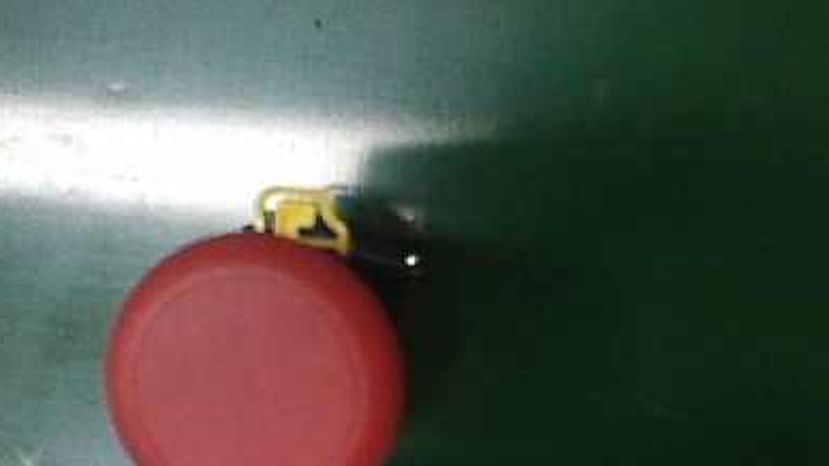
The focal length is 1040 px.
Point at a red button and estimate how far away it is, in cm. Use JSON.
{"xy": [257, 381], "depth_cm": 13.2}
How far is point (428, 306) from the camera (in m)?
0.196
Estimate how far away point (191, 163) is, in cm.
19.6
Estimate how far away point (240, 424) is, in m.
0.133
